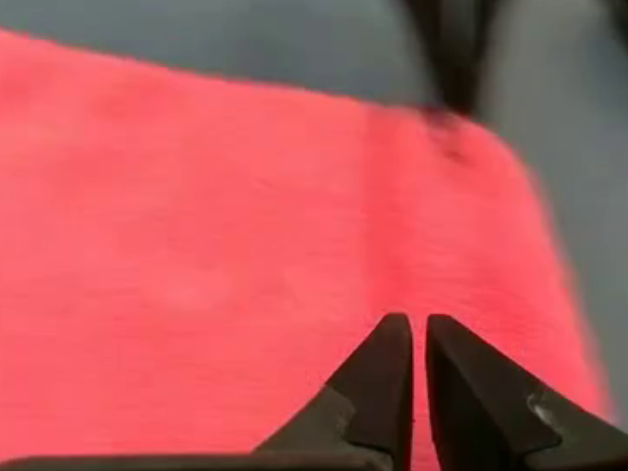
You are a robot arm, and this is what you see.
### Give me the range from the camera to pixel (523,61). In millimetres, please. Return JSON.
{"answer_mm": 250}

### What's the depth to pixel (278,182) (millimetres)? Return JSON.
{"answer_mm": 189}

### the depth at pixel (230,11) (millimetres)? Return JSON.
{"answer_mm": 258}

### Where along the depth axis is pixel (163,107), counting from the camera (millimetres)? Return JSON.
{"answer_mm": 203}

